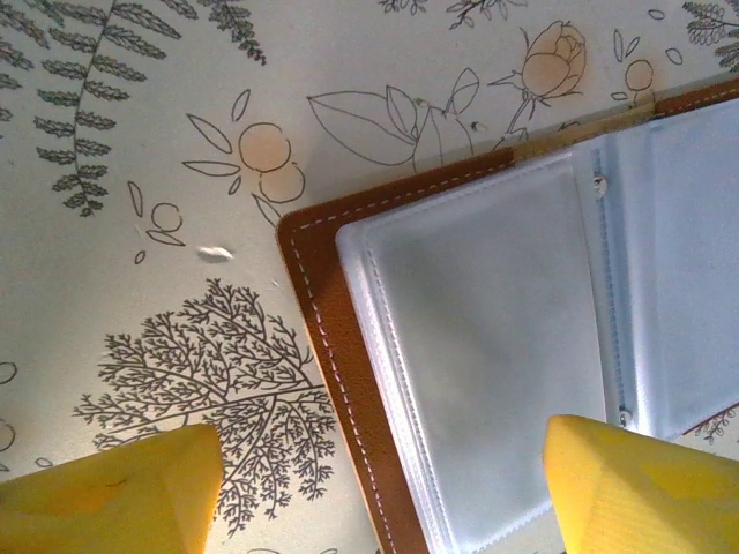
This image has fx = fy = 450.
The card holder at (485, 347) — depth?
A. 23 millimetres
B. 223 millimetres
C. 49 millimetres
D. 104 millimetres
D.
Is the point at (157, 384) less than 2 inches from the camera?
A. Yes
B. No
B.
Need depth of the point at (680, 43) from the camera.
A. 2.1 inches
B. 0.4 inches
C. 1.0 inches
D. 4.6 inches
D.
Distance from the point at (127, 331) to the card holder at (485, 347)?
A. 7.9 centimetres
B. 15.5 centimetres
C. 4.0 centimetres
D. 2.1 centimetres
A.
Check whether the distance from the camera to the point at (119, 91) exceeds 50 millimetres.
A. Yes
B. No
A.
